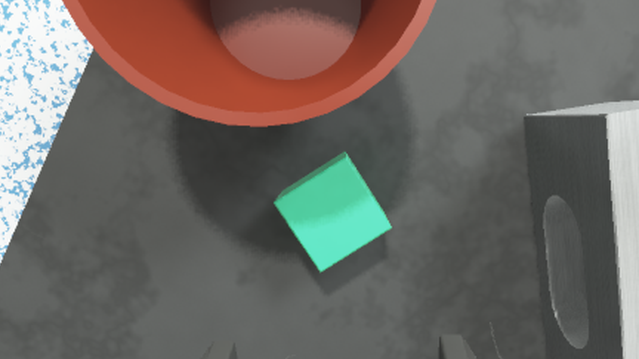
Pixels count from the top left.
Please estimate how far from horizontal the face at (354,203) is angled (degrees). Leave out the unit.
0
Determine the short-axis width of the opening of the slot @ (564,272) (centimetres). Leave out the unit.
3.0
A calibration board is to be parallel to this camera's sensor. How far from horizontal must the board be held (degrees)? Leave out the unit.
7
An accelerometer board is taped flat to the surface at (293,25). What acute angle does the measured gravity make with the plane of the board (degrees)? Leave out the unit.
90
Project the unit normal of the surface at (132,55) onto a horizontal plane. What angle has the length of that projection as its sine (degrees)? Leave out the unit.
80
